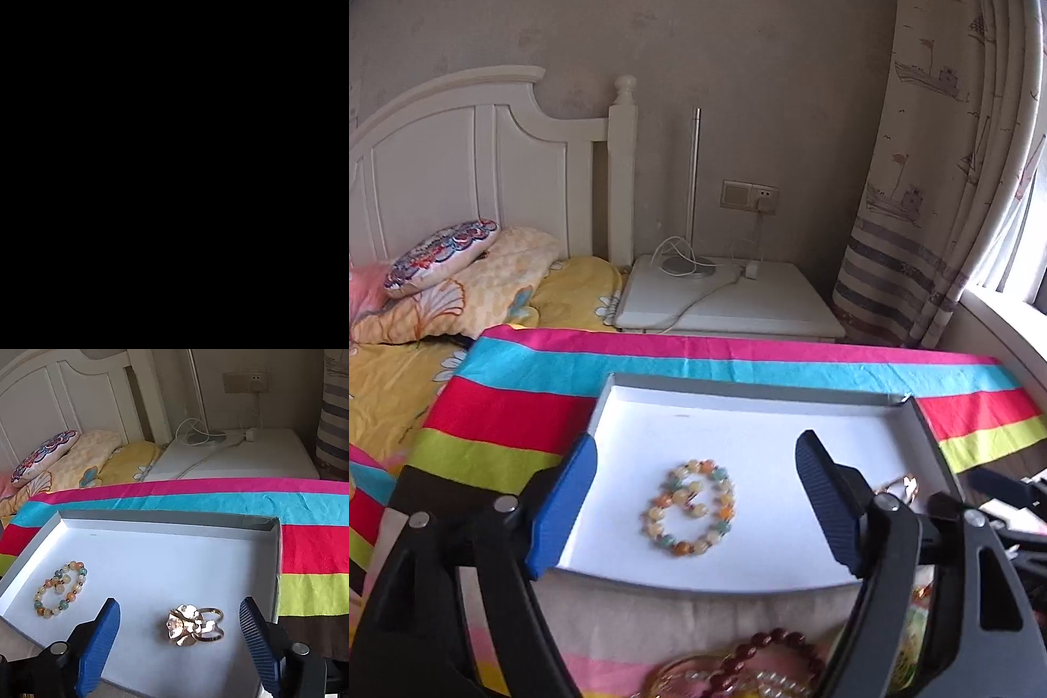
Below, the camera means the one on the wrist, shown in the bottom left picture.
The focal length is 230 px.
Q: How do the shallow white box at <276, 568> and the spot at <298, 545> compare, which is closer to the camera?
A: shallow white box at <276, 568>
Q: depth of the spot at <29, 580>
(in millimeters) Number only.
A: 251
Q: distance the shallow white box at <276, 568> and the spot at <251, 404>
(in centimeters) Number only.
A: 87.3
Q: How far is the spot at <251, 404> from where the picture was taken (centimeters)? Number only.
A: 82.3
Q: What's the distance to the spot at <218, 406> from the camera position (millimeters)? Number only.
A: 865
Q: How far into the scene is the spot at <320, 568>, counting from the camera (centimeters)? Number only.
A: 18.1
